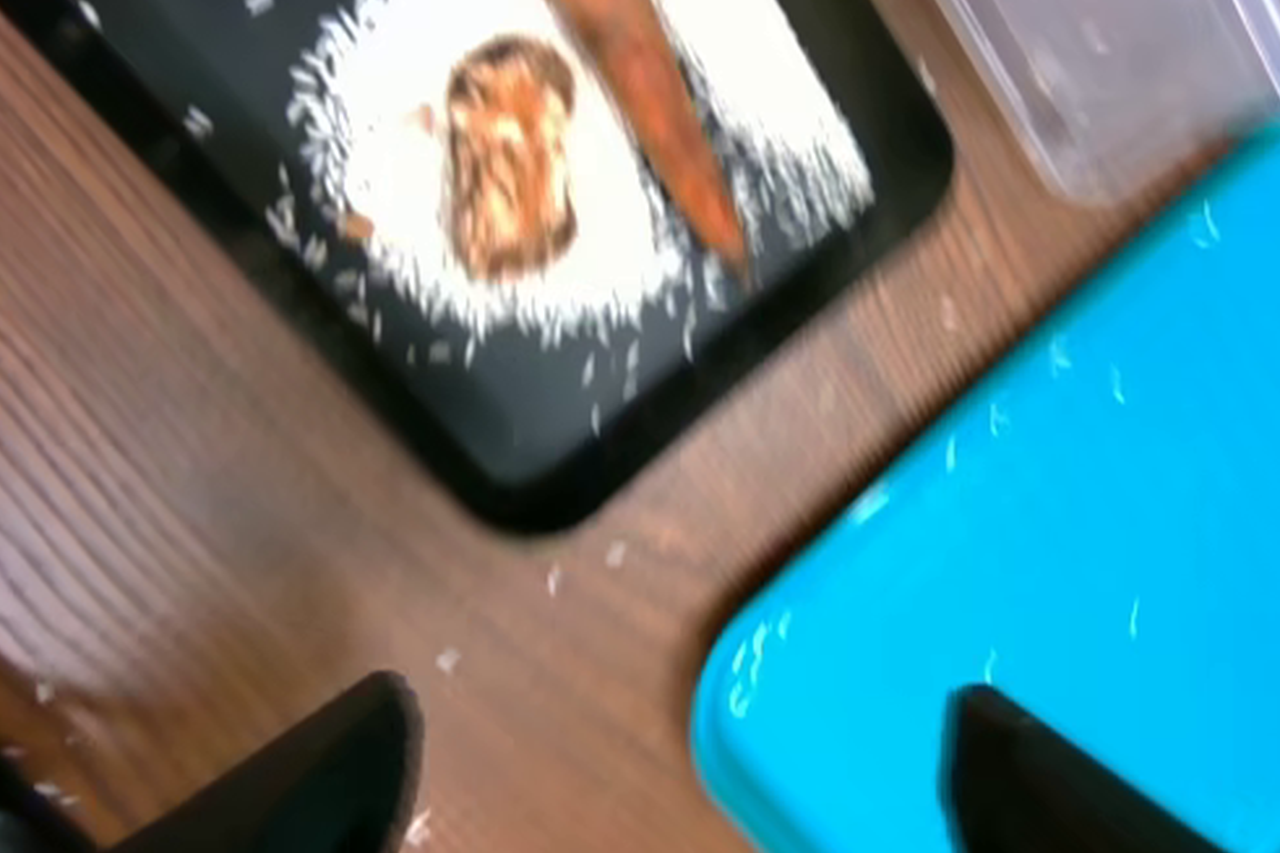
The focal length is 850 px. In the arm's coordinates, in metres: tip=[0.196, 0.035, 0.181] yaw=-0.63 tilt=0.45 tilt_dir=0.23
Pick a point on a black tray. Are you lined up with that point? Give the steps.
Black tray: at (533, 457)
Where the gripper would land: (504, 454)
Offset right in the image ≈ 0.009 m
Offset up in the image ≈ -0.002 m
Image right, in the arm's axes = (cos(yaw), sin(yaw)) = (cos(-0.63), sin(-0.63)) = (0.808, -0.589)
Image up, in the arm's axes = (-sin(yaw), cos(yaw)) = (0.589, 0.808)
Move = offset right * image right + offset up * image up = 0.009 * (0.808, -0.589) + (-0.002) * (0.589, 0.808) = (0.006, -0.007) m
Goal = tip + move = (0.196, 0.035) + (0.006, -0.007) = (0.202, 0.028) m
Distance to move = sqrt(0.006^2 + (-0.007)^2) = 0.009 m
Lined up (within 0.02 m)? 0.009 < 0.02, so yes
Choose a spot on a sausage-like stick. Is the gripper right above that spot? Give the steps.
Sausage-like stick: at (624, 27)
Where the gripper would land: (504, 454)
Offset right in the image ≈ 0.037 m
Offset up in the image ≈ 0.133 m
Image right, in the arm's axes = (cos(yaw), sin(yaw)) = (cos(-0.63), sin(-0.63)) = (0.808, -0.589)
Image up, in the arm's axes = (-sin(yaw), cos(yaw)) = (0.589, 0.808)
Move = offset right * image right + offset up * image up = 0.037 * (0.808, -0.589) + 0.133 * (0.589, 0.808) = (0.108, 0.086) m
Goal = tip + move = (0.196, 0.035) + (0.108, 0.086) = (0.304, 0.121) m
Distance to move = sqrt(0.108^2 + 0.086^2) = 0.138 m
Lined up (within 0.02 m)? 0.138 >= 0.02, so no
